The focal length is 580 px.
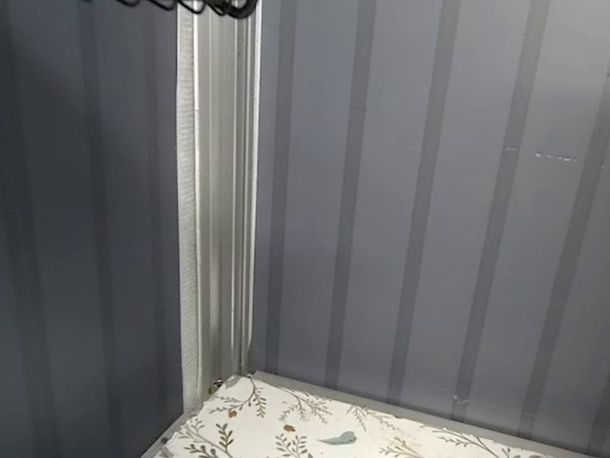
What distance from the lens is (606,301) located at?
399 millimetres

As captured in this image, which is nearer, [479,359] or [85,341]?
[85,341]

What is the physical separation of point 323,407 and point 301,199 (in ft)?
0.498

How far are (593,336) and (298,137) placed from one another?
26.4 cm

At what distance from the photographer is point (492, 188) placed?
0.408 meters

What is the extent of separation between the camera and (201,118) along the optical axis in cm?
45.1

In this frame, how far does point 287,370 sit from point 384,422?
11.3cm

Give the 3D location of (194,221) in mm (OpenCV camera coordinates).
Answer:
(-81, -2, 468)

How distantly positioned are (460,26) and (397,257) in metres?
0.158

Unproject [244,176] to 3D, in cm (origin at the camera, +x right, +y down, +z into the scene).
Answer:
(-4.2, -3.5, 46.8)

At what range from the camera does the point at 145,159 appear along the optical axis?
1.358 feet

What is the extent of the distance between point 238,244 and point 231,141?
0.075 metres

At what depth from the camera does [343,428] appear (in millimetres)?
413

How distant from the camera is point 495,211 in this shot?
41.1 cm

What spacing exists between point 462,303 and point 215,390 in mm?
215

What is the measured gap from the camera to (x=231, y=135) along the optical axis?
459mm

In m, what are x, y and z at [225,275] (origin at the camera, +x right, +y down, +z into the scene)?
(-0.061, 0.038, 0.485)

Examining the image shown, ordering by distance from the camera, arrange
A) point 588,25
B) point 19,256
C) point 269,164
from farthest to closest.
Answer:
point 269,164 > point 588,25 > point 19,256

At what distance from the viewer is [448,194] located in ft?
1.377

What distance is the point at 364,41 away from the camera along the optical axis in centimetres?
42.0

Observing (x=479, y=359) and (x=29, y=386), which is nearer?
(x=29, y=386)

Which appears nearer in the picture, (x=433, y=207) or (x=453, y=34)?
(x=453, y=34)

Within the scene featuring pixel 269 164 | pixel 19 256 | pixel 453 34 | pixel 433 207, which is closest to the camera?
pixel 19 256
